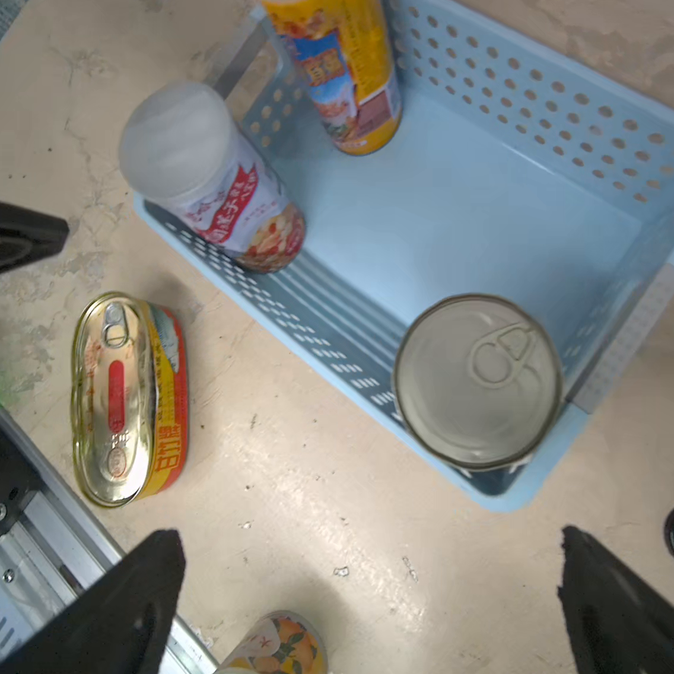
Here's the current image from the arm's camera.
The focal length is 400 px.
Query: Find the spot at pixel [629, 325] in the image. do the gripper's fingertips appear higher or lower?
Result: lower
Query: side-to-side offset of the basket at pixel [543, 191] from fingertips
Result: 127mm right
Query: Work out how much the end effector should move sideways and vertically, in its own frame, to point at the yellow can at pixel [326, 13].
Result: 25mm left; 133mm up
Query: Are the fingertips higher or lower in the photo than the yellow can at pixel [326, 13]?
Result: lower
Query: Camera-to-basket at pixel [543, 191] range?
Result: 297mm
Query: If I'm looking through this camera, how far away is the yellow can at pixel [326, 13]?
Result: 210mm
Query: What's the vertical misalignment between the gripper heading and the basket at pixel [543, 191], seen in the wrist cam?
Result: 41mm up
